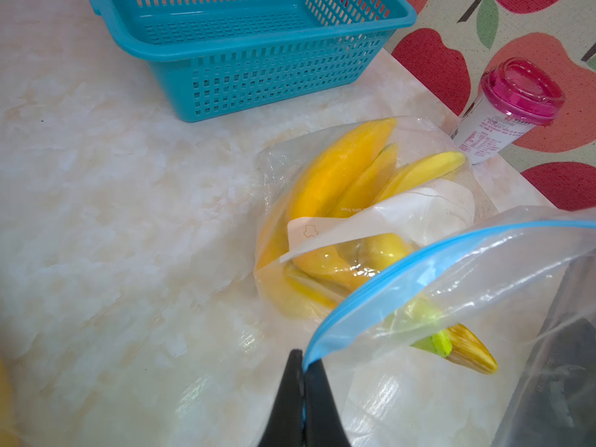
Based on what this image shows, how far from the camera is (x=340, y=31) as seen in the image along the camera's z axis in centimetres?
26.3

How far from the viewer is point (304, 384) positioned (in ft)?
0.249

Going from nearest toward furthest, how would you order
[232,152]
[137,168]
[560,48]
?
[137,168] < [232,152] < [560,48]

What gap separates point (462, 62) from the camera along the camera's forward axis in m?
0.439

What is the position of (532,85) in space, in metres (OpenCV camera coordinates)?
(0.289, -0.159, 0.298)

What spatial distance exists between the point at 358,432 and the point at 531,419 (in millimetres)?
179

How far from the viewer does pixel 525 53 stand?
371mm

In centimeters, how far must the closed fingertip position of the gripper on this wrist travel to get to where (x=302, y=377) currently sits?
1.7

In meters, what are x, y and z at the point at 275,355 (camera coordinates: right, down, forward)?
(-0.020, 0.106, 0.219)

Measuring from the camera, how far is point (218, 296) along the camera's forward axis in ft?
0.750

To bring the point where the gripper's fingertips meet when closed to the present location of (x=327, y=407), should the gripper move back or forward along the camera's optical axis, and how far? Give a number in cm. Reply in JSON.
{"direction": "back", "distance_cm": 2.8}

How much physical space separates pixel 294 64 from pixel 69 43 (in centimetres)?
28.2

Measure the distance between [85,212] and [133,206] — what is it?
0.038 m

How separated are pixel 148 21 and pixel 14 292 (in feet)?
1.158

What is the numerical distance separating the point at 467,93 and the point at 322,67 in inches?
12.51

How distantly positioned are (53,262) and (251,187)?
179mm

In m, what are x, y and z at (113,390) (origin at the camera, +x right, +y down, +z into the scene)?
(-0.135, 0.114, 0.188)

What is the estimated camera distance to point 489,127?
0.316m

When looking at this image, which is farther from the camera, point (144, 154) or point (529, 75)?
point (529, 75)

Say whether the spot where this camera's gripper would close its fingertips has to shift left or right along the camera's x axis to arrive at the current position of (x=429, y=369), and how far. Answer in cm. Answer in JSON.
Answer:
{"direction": "right", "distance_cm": 12.4}

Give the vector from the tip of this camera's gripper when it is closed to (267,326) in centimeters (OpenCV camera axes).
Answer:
(-3.0, 3.7, 13.1)

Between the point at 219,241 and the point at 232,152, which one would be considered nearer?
the point at 219,241

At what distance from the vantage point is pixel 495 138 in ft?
1.071

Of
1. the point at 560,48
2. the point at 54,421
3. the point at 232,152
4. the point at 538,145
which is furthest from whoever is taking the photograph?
the point at 538,145

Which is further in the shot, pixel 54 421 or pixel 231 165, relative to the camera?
pixel 231 165

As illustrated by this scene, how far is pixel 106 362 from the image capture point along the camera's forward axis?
0.194m

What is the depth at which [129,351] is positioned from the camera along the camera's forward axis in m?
0.200
